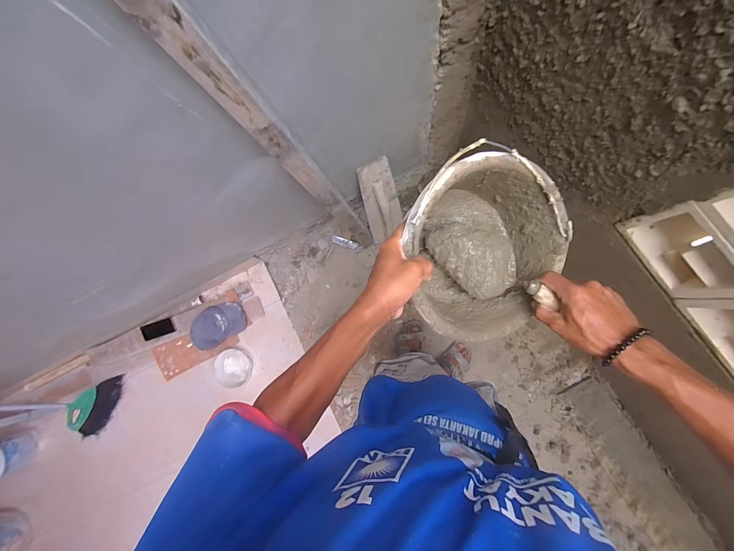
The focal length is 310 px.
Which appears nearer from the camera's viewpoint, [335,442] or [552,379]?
[335,442]

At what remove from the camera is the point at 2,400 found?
1464 mm

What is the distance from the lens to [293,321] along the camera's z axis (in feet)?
4.651

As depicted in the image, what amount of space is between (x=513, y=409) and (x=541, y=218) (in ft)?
3.505

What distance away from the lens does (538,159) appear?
800mm

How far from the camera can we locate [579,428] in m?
1.199

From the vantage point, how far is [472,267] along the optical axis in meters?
0.459

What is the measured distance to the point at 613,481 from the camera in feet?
3.767

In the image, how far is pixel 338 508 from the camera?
9.17 inches

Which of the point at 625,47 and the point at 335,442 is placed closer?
the point at 335,442

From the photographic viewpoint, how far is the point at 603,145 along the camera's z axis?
610 mm

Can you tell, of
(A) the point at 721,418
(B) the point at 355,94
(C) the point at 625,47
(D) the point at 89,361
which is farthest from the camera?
(D) the point at 89,361

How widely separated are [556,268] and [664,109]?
0.293 metres

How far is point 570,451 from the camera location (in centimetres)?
118.7

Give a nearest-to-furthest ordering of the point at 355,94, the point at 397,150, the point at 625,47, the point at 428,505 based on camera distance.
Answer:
the point at 428,505 < the point at 625,47 < the point at 355,94 < the point at 397,150

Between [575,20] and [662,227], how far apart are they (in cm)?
44.4

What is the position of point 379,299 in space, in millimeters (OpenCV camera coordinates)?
(14, 27, 348)

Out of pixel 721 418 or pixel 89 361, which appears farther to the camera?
pixel 89 361

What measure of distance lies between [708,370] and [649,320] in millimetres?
142

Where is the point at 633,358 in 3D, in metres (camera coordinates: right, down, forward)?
(0.289, 0.089, 0.339)

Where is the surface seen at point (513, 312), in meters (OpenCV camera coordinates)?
(0.222, 0.056, 0.473)

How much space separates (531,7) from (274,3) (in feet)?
1.484

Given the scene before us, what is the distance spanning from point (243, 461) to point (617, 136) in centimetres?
76.7
